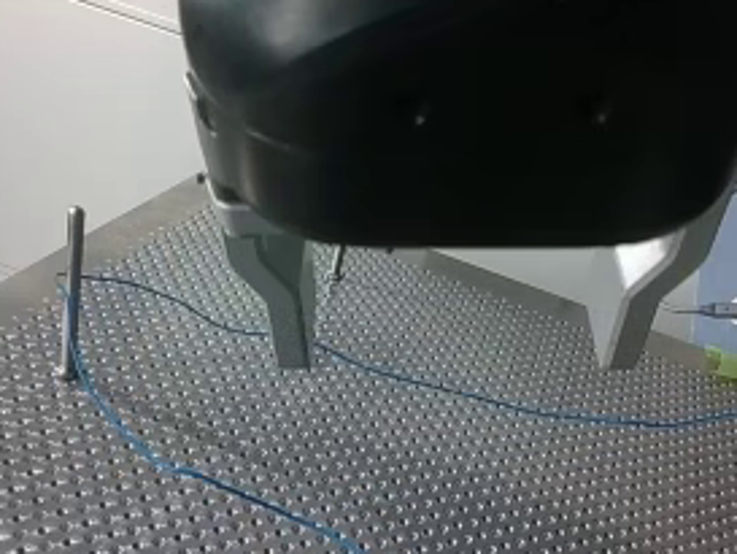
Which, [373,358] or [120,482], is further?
[373,358]

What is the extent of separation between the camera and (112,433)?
654mm

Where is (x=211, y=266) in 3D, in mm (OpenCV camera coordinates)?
(-172, -12, 911)

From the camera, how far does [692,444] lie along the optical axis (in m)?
0.821

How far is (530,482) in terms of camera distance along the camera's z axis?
0.713m

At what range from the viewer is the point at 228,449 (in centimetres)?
66.6

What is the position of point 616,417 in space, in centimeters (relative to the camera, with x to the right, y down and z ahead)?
(25.5, 14.4, 83.2)

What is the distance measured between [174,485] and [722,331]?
767 millimetres

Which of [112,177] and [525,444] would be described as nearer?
[525,444]

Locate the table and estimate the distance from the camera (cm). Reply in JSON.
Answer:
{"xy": [568, 528], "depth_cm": 67.3}

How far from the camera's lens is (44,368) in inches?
27.65

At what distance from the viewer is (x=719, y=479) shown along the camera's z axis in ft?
2.561

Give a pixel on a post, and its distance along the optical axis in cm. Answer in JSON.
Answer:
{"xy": [71, 290], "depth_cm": 65.8}

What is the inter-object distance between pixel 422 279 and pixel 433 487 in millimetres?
364

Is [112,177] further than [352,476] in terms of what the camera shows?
Yes

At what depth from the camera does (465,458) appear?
2.372 feet

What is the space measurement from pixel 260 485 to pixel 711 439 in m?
0.483

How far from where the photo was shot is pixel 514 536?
651mm

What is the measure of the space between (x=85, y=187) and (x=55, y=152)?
0.093m
